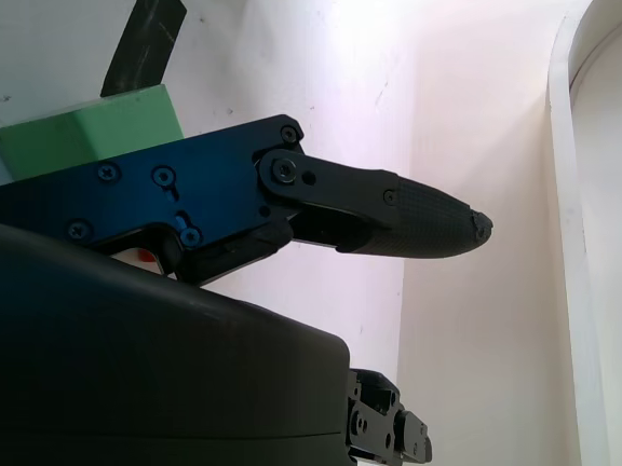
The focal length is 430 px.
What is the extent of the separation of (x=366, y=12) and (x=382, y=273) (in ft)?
1.156

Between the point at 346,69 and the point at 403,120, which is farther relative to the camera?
the point at 403,120

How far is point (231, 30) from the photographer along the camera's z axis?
0.955 ft

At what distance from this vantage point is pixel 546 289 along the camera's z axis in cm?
69.3

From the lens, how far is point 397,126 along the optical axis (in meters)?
0.689

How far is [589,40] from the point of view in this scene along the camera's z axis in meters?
0.949

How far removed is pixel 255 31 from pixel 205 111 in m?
0.097

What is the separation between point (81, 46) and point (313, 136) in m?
0.238

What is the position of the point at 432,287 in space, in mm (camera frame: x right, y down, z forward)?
(205, 92, 714)

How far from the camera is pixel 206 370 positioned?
64 millimetres

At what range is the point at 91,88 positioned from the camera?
19.5cm

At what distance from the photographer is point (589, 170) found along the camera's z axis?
860mm

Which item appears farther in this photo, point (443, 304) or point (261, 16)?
point (443, 304)

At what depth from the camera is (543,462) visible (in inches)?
23.16

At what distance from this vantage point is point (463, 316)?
2.262 ft

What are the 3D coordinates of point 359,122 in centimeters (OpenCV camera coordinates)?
(5.9, -13.6, 52.2)

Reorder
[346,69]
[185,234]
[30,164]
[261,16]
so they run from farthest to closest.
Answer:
[346,69] → [261,16] → [30,164] → [185,234]

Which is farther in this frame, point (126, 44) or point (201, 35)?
point (201, 35)

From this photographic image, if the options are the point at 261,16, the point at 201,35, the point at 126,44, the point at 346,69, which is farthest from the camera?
the point at 346,69

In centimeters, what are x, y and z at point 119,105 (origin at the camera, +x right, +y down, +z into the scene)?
(-6.7, -4.5, 14.8)

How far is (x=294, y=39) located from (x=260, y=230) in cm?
32.9

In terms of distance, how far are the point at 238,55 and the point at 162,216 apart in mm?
246

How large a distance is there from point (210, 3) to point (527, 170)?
73.3 cm
